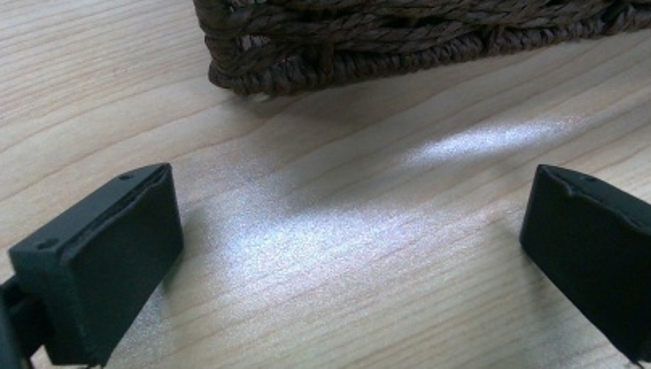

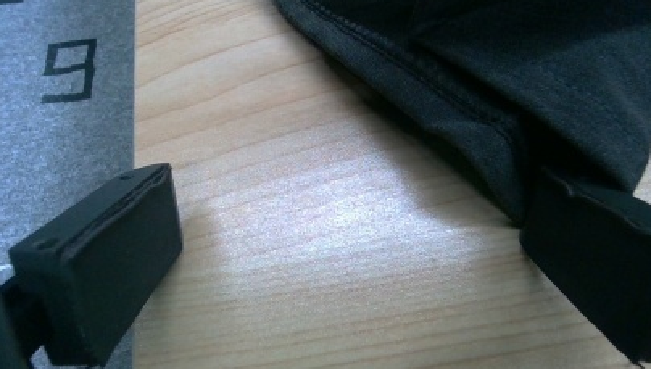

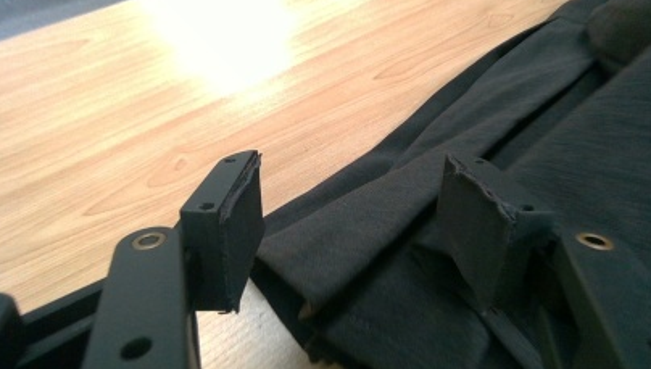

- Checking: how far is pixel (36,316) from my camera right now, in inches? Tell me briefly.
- It's roughly 2.5 inches from the lens.
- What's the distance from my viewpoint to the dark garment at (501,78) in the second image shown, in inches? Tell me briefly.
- About 3.1 inches.
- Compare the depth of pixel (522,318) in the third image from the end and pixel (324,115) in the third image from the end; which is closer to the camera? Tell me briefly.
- That would be pixel (522,318) in the third image from the end.
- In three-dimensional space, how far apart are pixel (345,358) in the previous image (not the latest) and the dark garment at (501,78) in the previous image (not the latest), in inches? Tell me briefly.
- Just about 3.1 inches.
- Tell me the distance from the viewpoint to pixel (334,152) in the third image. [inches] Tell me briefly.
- Around 9.3 inches.
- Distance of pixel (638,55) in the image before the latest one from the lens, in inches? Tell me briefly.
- Roughly 3.2 inches from the viewpoint.
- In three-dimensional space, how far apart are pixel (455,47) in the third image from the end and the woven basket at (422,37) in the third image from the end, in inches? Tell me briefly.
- Roughly 0.5 inches.
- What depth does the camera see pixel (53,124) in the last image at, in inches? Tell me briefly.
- Roughly 9.8 inches from the viewpoint.
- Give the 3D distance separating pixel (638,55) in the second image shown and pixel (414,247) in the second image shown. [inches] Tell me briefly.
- Close to 2.8 inches.
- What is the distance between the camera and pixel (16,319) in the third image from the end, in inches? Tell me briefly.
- Roughly 2.1 inches from the viewpoint.
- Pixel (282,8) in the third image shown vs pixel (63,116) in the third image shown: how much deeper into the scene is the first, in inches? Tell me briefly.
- Pixel (282,8) in the third image shown sits 2.5 inches further back.
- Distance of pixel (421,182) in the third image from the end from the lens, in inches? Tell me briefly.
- 4.2 inches or so.
